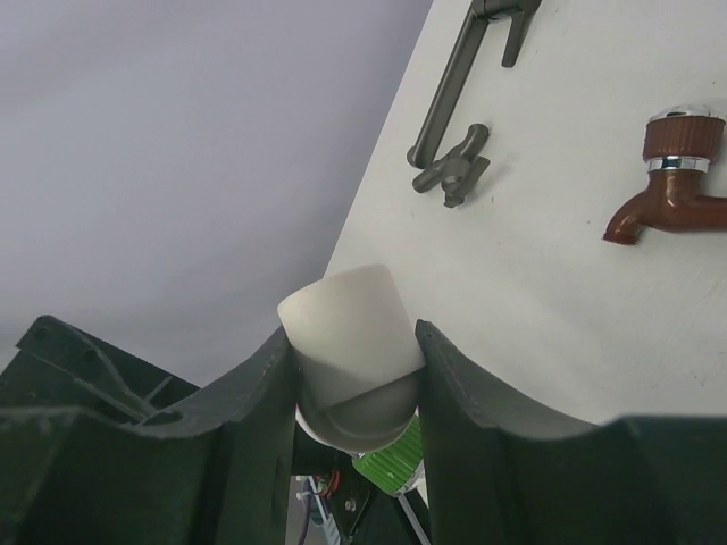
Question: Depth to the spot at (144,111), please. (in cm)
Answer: ~59.6 centimeters

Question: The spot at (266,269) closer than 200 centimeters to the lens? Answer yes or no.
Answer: yes

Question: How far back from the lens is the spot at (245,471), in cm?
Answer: ~6.6 centimeters

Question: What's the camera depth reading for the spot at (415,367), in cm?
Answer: ~12.7 centimeters

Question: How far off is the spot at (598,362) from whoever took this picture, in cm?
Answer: ~29.3 centimeters

